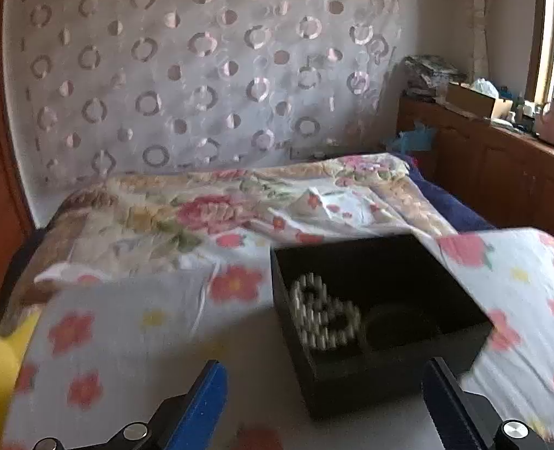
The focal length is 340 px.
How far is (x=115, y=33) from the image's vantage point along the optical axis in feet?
4.86

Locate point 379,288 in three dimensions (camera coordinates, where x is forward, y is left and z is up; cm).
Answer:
(28.7, -9.2, -5.6)

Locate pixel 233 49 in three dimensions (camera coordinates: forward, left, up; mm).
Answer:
(1713, 271, 999)

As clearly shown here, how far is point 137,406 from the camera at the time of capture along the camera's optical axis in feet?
0.65

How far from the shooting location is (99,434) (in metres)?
0.17

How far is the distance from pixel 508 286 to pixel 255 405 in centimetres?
28.8

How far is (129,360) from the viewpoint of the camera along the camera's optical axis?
0.771ft

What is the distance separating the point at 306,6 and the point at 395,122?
0.99 meters

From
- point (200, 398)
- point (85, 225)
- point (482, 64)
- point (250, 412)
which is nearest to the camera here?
point (200, 398)

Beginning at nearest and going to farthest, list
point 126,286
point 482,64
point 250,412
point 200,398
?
point 200,398 → point 250,412 → point 126,286 → point 482,64

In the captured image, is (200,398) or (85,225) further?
(85,225)

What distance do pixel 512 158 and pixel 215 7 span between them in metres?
1.72

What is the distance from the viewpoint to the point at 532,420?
0.519 ft

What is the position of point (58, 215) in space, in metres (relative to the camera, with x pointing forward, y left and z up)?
(1.054, 0.813, 0.069)

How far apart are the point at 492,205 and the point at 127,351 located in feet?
5.57

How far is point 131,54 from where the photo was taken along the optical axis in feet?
5.15

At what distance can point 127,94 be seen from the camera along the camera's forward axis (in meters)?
1.67

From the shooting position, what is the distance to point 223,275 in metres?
0.33

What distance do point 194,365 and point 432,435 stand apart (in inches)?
6.97

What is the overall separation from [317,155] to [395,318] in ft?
6.41

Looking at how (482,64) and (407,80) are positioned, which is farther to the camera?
(407,80)

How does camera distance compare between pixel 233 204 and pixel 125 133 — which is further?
pixel 125 133

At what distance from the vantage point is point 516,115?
4.738ft
